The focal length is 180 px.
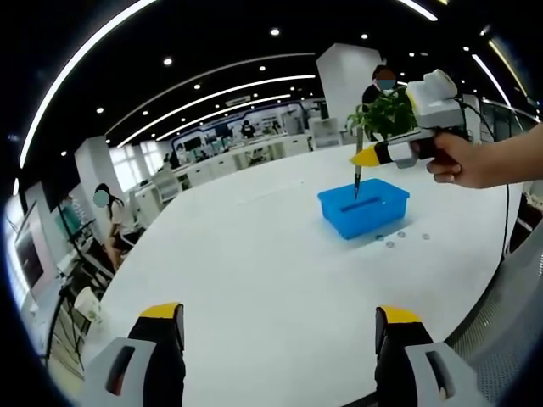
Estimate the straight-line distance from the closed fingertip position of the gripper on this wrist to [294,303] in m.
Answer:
0.117

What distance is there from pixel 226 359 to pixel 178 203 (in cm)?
83.4

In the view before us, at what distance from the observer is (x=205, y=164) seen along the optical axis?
245.3 cm

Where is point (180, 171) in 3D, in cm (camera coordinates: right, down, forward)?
(-165.5, -80.4, 249.8)

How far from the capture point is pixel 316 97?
424.7cm

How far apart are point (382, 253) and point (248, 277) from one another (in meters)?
0.223

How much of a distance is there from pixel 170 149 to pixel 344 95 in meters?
4.772

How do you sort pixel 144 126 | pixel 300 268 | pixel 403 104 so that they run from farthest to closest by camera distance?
pixel 144 126 > pixel 403 104 > pixel 300 268

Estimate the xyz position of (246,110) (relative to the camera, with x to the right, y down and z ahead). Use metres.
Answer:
(-0.991, -3.070, 4.229)

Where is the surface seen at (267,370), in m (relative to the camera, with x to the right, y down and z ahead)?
(-0.016, 0.163, 0.144)

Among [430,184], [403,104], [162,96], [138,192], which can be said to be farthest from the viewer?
[162,96]

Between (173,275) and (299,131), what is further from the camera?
(299,131)

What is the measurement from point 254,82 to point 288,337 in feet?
16.563

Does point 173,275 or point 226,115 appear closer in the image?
point 173,275

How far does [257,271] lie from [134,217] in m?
2.182

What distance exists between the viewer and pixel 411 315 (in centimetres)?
7.4

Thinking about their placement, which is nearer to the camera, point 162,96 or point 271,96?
point 162,96

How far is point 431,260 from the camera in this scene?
0.204 metres

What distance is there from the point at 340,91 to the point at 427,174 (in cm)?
324.4

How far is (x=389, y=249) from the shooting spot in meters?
0.255

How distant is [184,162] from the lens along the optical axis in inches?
165.29

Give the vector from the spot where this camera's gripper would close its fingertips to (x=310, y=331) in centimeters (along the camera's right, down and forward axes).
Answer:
(2.9, 7.1, 6.4)

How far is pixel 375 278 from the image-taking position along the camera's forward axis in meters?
0.219

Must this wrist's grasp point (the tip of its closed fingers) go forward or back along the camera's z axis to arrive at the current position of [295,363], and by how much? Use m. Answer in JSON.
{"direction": "forward", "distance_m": 0.032}

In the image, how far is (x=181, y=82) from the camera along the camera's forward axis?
2.360 meters

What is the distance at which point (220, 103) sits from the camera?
3.913 m

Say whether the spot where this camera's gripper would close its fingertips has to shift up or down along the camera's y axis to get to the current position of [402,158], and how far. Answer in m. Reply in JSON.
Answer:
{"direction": "up", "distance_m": 0.136}
